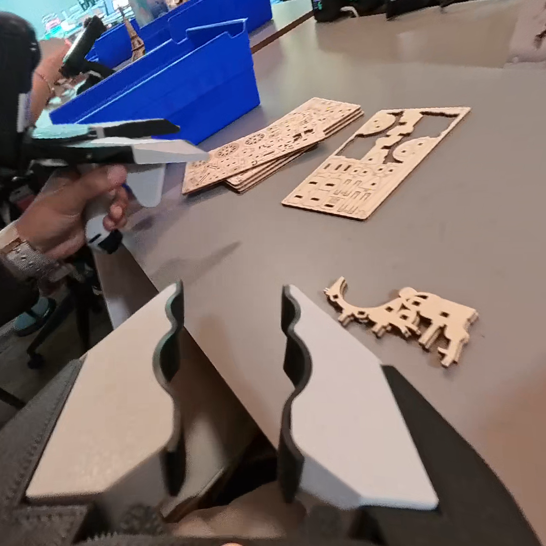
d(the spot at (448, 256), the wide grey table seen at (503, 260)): 2.9 cm
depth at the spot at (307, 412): 7.6 cm
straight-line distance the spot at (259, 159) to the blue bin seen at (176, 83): 17.9 cm
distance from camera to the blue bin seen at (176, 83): 49.2 cm
